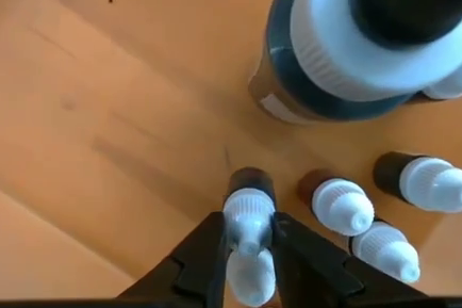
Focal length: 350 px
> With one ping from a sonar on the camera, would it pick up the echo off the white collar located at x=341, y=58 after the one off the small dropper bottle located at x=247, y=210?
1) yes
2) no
2
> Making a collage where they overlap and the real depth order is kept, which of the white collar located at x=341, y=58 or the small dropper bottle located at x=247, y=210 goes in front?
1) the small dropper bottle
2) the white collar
2
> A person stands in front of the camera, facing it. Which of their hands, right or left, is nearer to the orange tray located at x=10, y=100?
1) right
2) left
1
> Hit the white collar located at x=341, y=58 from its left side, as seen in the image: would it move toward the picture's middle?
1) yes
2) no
2
